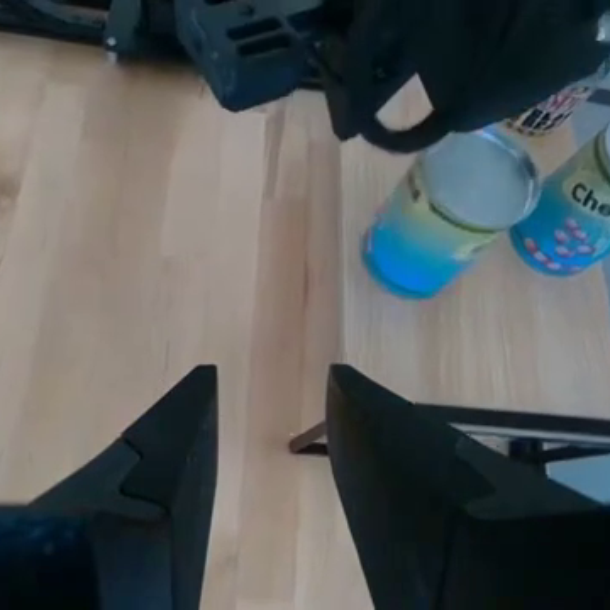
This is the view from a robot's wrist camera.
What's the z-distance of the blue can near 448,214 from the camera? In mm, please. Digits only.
277
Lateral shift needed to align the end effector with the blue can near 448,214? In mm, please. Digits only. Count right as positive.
103
